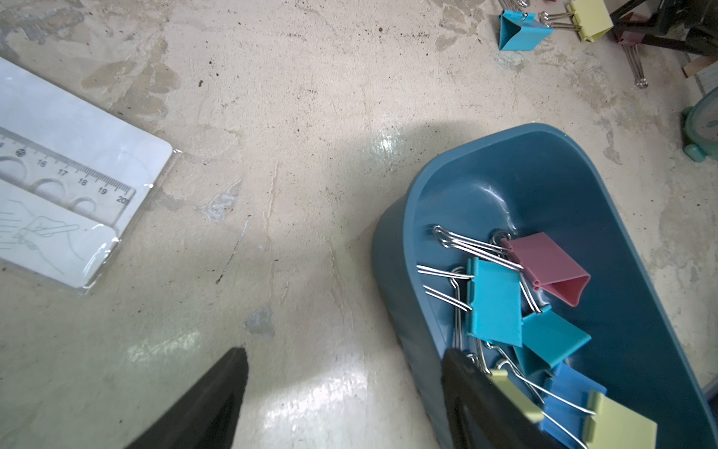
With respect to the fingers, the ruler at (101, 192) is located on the left.
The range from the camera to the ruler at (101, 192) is 12.7 centimetres.
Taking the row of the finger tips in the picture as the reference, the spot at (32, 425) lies below it.
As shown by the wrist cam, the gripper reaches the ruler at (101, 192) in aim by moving up.
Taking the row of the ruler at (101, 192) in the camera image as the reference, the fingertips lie below it.
